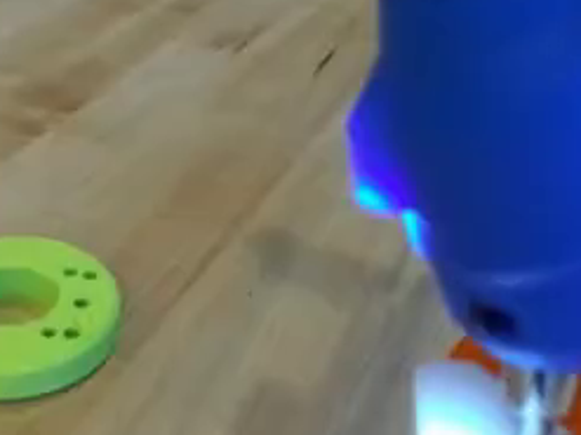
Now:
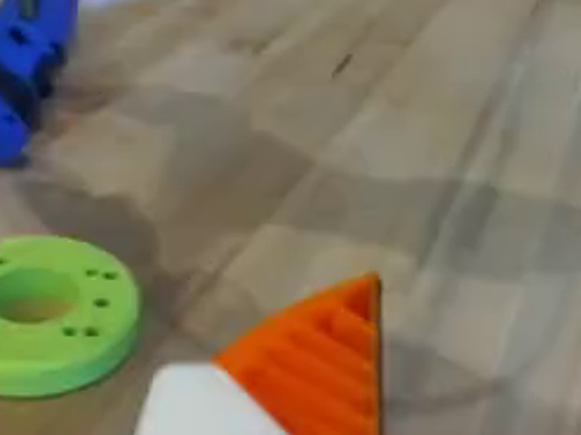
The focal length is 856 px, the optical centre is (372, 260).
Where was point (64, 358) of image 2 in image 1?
[43, 360]
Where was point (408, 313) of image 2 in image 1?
[387, 312]
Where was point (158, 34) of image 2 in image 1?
[139, 31]
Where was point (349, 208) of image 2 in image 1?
[332, 206]
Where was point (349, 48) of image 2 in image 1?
[331, 45]
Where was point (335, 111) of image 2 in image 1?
[317, 109]
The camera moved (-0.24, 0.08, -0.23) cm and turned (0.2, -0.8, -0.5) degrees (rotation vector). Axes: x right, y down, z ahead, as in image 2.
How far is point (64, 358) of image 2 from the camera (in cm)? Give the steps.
Match in image 1: (43, 360)
Lens distortion: small
Without the rotation = (43, 360) rotated by (-0.2, 0.8, 0.5) degrees = (56, 360)
Disparity in x = 56 - 64 = -8 px, too small to triangulate
Depth ≈ 34.3 cm
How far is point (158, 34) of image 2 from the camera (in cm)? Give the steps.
Match in image 1: (139, 31)
Lens distortion: small
Without the rotation = (139, 31) rotated by (-0.2, 0.8, 0.5) degrees = (154, 33)
Disparity in x = 154 - 158 = -4 px, too small to triangulate
Depth ≈ 63.7 cm
